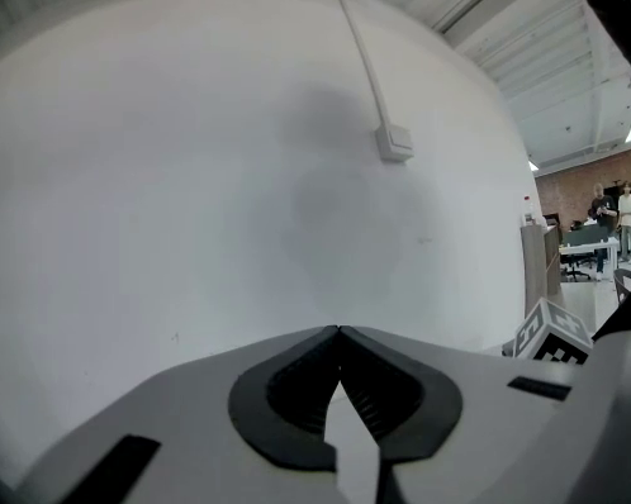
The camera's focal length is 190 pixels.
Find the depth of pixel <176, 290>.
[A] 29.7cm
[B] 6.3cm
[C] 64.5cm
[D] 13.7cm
A
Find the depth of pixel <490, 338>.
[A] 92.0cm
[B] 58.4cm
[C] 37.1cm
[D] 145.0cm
B
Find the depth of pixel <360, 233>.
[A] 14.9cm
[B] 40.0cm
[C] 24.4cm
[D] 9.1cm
B
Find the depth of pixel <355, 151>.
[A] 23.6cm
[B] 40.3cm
B
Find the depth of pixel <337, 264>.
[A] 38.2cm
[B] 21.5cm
A
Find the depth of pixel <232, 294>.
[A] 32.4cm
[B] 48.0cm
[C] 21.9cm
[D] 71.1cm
A
